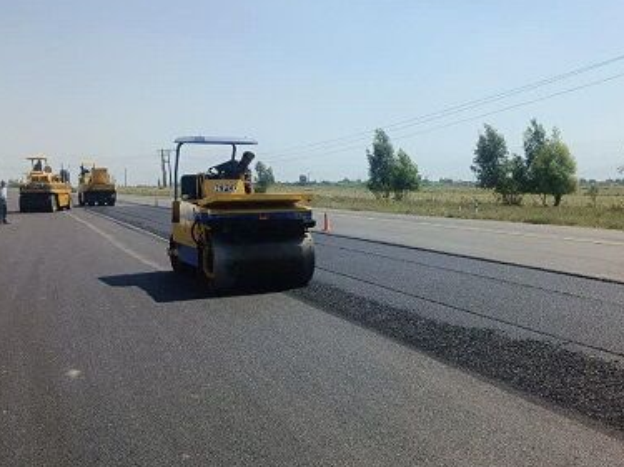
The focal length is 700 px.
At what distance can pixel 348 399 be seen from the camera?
544cm

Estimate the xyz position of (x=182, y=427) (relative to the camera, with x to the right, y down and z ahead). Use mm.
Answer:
(-905, 1364, 4914)

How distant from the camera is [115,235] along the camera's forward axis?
2346cm

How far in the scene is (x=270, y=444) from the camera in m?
4.55

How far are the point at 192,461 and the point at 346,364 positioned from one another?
2.45 meters

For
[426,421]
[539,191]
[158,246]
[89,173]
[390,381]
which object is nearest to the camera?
[426,421]

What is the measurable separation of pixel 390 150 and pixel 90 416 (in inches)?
2987

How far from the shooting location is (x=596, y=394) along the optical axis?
17.8 ft

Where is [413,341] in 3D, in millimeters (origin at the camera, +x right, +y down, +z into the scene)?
(1089, 1161, 7406)

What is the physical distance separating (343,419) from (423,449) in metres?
0.77

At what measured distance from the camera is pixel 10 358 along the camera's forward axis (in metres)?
7.06

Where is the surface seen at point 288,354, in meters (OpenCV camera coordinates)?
(-0.23, 1.21, 6.96)

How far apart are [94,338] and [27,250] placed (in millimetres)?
11733

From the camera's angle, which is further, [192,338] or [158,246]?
[158,246]

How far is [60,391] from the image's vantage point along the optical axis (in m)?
5.87

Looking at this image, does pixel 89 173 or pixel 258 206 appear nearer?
pixel 258 206

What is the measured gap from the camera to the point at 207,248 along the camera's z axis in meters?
11.2

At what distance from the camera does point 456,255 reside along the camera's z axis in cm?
1576

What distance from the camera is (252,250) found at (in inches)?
431

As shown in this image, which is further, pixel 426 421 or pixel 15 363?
pixel 15 363

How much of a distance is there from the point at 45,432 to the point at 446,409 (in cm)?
286

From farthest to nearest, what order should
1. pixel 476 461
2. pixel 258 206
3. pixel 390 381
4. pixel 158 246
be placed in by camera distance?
pixel 158 246 > pixel 258 206 > pixel 390 381 > pixel 476 461

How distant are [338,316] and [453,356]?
2455 mm
